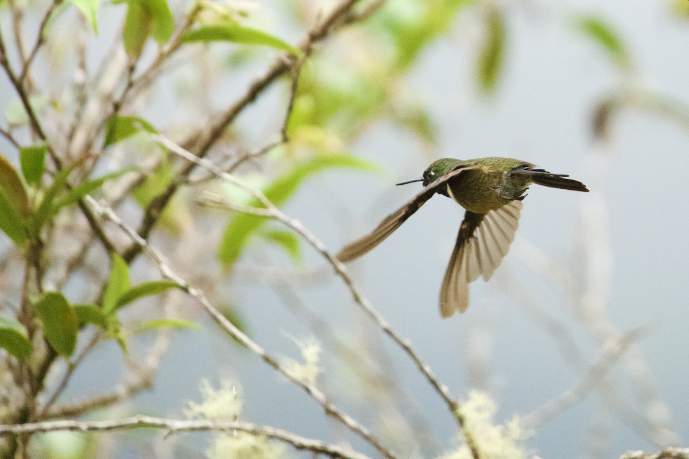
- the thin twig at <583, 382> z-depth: 67.2 centimeters.
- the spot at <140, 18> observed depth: 61.6 centimeters.
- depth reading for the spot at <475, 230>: 54.1 centimeters.
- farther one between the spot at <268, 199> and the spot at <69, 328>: The spot at <268, 199>.
